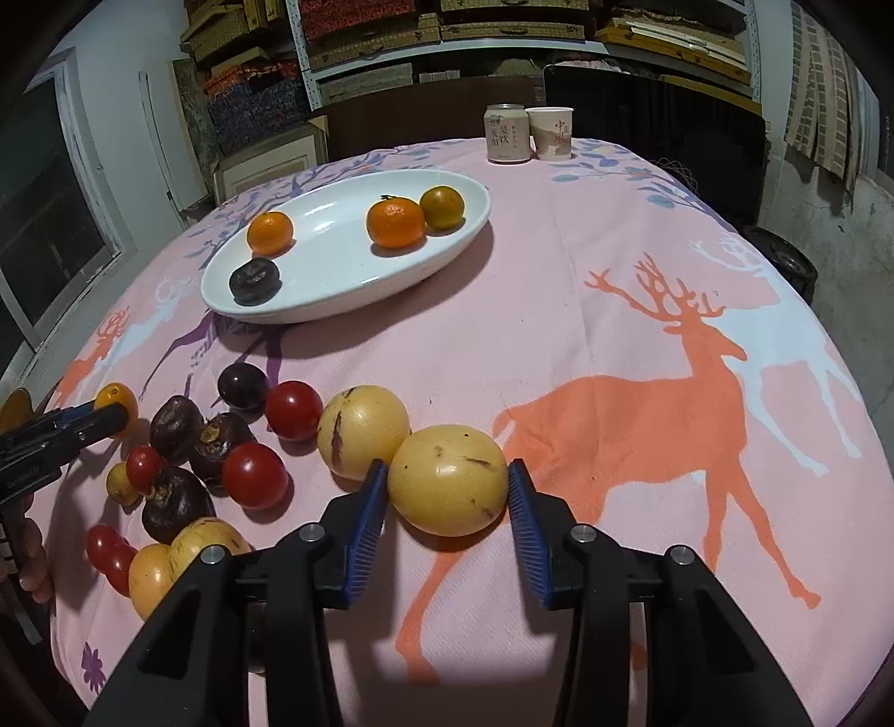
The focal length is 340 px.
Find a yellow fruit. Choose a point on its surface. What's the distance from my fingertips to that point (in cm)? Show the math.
Where the fingertips would meet: at (452, 476), depth ~ 12.9 cm
Yellow fruit: at (448, 475), depth ~ 10.7 cm
Forward = object depth - fingertip depth = 10.7 - 12.9 = -2.2 cm
Right of the fingertips ~ -0.1 cm
Down from the fingertips ~ -0.6 cm
Distance = sqrt(forward**2 + right**2 + down**2) = sqrt((-2.2)**2 + (-0.1)**2 + (-0.6)**2) = 2.3 cm
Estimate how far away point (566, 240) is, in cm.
24.8
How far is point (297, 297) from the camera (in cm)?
23.2
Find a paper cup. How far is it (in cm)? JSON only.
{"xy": [551, 122], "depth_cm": 37.0}
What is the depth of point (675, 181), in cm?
32.1
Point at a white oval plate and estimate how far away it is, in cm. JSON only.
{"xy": [333, 271], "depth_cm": 25.0}
